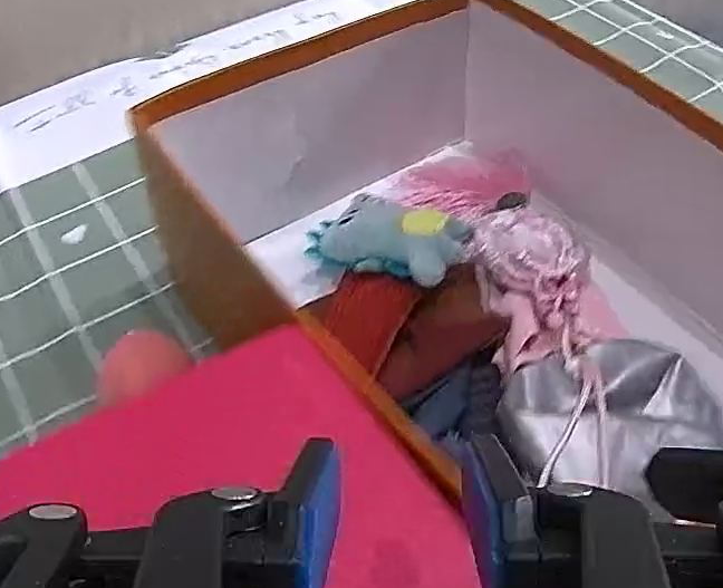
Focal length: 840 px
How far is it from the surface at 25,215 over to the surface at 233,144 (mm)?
around 171mm
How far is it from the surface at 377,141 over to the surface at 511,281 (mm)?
around 127mm
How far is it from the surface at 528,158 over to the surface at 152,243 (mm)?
around 221mm
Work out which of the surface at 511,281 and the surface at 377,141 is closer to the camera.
the surface at 511,281
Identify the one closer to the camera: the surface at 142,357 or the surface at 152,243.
the surface at 142,357
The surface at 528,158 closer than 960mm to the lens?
yep
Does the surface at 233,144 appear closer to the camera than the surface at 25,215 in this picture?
yep
